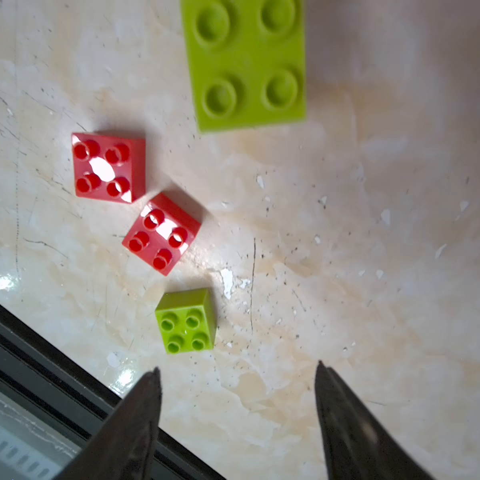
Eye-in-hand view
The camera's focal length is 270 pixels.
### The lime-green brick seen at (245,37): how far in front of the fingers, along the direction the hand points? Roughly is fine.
4 cm

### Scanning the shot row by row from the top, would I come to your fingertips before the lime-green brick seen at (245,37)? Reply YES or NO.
NO

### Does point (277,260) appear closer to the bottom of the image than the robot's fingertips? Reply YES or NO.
NO

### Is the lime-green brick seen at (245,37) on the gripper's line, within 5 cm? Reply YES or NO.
NO

